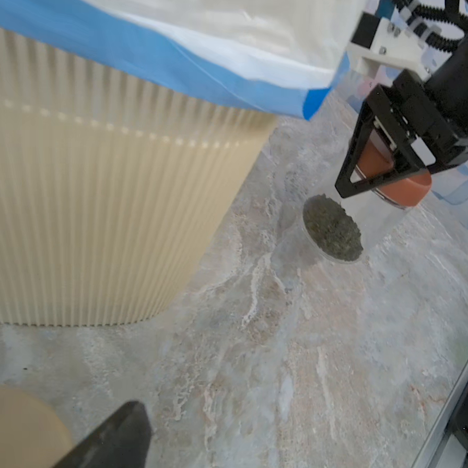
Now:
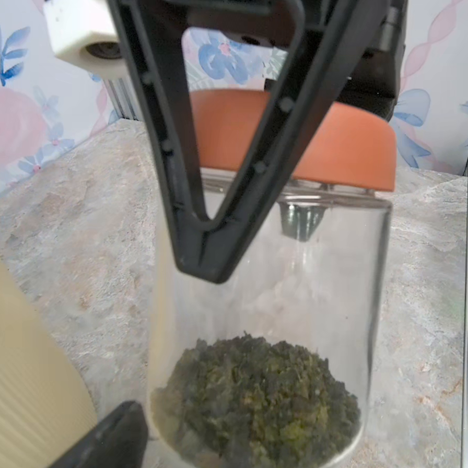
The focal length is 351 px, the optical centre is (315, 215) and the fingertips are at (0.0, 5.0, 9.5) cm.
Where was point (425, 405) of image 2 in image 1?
[414, 395]
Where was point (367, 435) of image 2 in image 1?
[367, 380]
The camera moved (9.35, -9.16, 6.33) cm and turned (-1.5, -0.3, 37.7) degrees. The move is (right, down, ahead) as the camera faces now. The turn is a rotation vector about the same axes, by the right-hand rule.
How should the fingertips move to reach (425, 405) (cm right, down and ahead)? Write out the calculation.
Same point in image 1: (414, 395)
Lens distortion: small
Without the rotation = (414, 395) rotated by (1.5, 0.3, -37.7) degrees = (501, 287)
Disparity in y = 287 - 405 = -118 px
Pixels from centre = 287 - 215 = 72 px
Depth = (focal length * move down - pixels from centre * move ahead) / disparity = (351 * (-9.16) - 72 * 6.33) / (-118) = (-3215.16 - 455.76) / (-118) = -3670.92 / (-118) = 31.1 cm
Right of the camera ≈ 9.8 cm
Down from the camera ≈ 15.7 cm
Offset = (right, down, depth) - fingertips = (9.8, 15.7, 31.1) - (0.0, 5.0, 9.5) = (9.8, 10.7, 21.6) cm
Between the fingers? no
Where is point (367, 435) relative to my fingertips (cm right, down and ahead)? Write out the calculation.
Same point in image 1: (367, 380)
Lens distortion: small
Without the rotation = (367, 380) rotated by (1.5, 0.3, -37.7) degrees = (455, 304)
Disparity in y = 304 - 435 = -131 px
Pixels from centre = 304 - 215 = 89 px
Depth = (focal length * move down - pixels from centre * move ahead) / disparity = (351 * (-9.16) - 89 * 6.33) / (-131) = (-3215.16 - 563.37) / (-131) = -3778.53 / (-131) = 28.8 cm
Right of the camera ≈ 4.3 cm
Down from the camera ≈ 16.9 cm
Offset = (right, down, depth) - fingertips = (4.3, 16.9, 28.8) - (0.0, 5.0, 9.5) = (4.3, 11.9, 19.3) cm
Between the fingers? no
